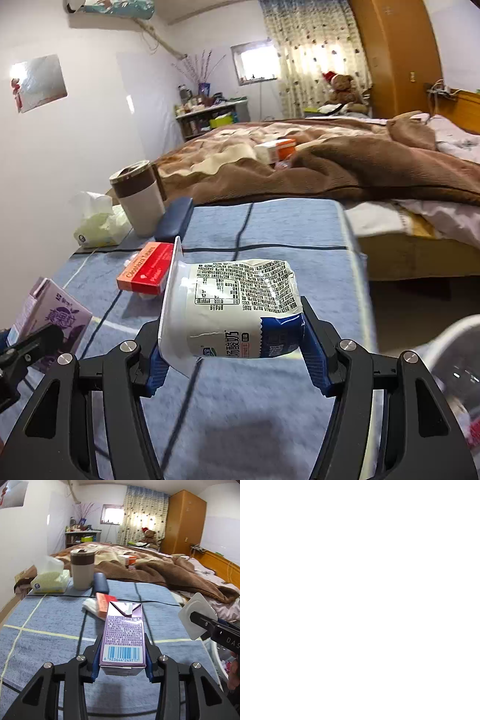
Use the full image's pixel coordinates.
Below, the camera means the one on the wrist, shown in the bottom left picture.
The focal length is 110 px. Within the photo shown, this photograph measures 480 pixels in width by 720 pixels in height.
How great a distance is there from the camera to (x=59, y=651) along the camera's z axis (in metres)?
0.189

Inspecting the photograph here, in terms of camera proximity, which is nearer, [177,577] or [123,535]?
[177,577]

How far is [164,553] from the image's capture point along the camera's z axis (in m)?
2.201

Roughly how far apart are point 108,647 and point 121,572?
0.568 metres

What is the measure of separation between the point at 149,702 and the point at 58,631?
0.778ft

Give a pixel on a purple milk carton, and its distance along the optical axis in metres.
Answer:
[123,637], 0.091 metres

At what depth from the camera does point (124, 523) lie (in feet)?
7.102

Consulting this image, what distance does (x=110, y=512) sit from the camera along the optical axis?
206.5 cm

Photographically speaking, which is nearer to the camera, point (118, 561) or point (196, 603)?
point (196, 603)

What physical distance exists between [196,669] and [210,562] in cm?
195.7

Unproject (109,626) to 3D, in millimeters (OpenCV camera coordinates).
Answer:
(-9, 23, 98)

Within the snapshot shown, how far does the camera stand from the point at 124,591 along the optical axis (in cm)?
40.6

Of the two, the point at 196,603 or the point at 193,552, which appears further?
the point at 193,552

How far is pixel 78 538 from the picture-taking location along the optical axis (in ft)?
6.850

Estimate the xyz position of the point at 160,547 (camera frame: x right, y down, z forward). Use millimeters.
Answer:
(963, -1278, 2411)

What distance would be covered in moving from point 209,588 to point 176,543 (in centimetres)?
145.1

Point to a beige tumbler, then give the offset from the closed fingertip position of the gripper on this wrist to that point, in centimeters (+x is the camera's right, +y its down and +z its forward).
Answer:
(83,570), offset (-12.1, -13.9, 21.9)

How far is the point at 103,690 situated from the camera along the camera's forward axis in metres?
0.143

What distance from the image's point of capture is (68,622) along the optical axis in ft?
0.839
